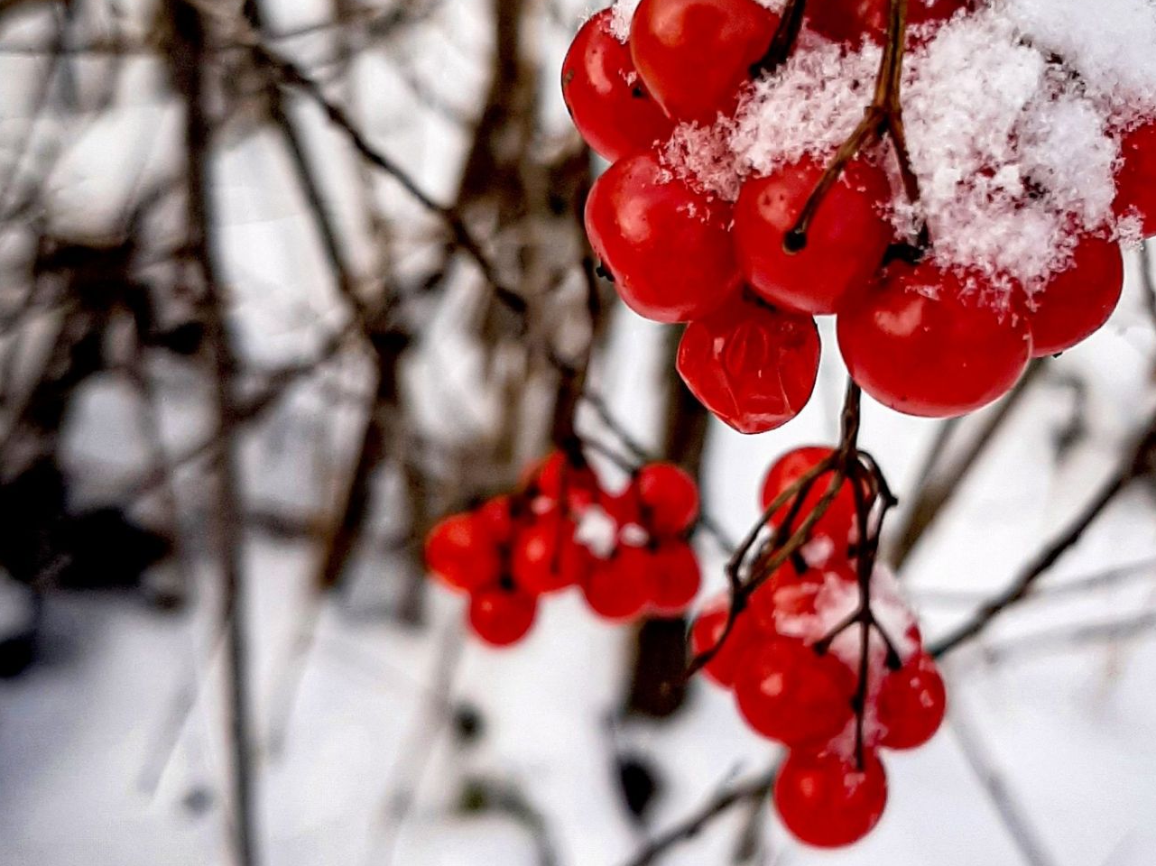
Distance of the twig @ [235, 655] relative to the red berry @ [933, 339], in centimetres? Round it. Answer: 16 centimetres.
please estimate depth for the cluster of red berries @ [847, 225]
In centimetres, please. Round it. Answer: 7 centimetres.
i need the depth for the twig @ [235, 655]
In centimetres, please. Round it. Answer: 20 centimetres.
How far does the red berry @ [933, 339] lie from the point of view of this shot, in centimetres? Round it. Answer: 7 centimetres.
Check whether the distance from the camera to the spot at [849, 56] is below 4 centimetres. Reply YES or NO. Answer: NO.
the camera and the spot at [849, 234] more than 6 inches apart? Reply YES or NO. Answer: NO.
